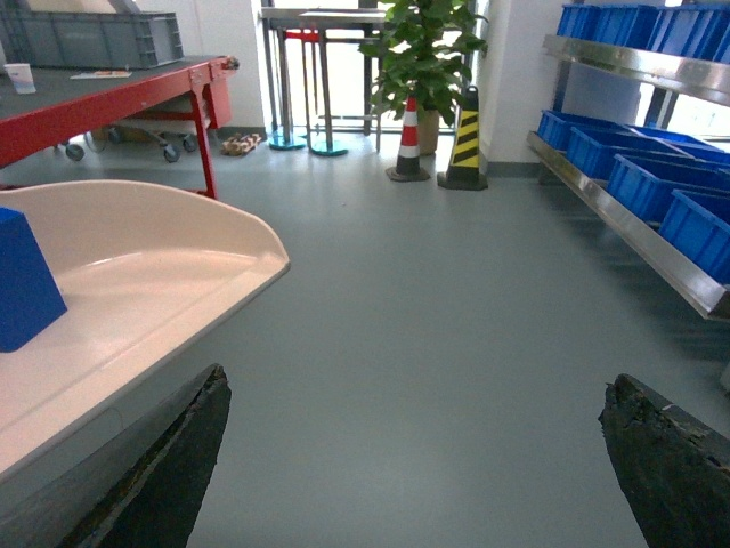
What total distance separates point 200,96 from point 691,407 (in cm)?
248.1

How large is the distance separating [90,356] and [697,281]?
1.66 meters

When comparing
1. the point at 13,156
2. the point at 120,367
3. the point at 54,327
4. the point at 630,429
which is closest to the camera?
the point at 630,429

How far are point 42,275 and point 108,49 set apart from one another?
2.30 m

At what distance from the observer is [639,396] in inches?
3.41

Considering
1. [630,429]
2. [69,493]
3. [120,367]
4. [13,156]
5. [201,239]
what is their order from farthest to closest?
[13,156]
[201,239]
[120,367]
[630,429]
[69,493]

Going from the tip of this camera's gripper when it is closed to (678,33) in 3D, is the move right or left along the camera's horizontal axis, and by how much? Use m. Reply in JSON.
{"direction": "right", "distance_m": 1.062}

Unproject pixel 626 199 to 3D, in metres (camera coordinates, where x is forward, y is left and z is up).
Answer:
(1.868, -1.041, 0.345)

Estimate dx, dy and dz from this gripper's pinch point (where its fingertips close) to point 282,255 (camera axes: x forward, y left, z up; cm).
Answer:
(22.3, 7.4, 4.3)

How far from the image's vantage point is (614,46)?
6.376 feet

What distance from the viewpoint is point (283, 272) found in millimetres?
320

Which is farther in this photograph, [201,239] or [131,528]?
[201,239]

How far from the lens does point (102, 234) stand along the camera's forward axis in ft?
1.03

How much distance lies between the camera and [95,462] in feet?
0.23

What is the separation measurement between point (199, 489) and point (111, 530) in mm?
24

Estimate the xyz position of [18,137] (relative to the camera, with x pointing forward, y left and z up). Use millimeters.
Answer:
(1200, 942, 386)

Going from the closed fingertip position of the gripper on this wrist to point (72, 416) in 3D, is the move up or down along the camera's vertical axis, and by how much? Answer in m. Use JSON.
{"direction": "down", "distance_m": 0.037}

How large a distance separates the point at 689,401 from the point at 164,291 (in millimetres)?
1661

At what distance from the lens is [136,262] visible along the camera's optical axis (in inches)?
12.46

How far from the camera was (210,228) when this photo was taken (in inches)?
12.62

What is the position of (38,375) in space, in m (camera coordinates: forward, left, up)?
(0.233, 0.173, -0.047)

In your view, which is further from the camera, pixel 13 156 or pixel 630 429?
pixel 13 156

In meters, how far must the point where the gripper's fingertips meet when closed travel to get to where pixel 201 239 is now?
0.26

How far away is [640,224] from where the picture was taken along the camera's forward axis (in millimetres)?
1732

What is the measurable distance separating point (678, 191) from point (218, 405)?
1885 mm

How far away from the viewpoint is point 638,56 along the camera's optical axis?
69.39 inches

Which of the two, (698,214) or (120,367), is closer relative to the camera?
(120,367)
